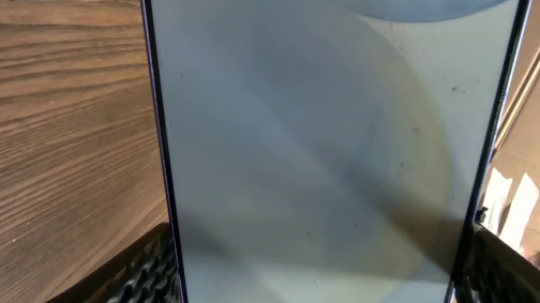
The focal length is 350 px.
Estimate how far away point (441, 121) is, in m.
0.072
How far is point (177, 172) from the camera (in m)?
0.077
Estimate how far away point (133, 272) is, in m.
0.065
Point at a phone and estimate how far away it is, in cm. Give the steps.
Position in the image: (335, 31)
Endpoints: (158, 118), (497, 118)
Span in pixels = 497 - 158 = 339 px
Physical span ~ 7.1 cm
Depth = focal length * physical span / span in pixels = 350 * 7.1 / 339 = 7.3 cm
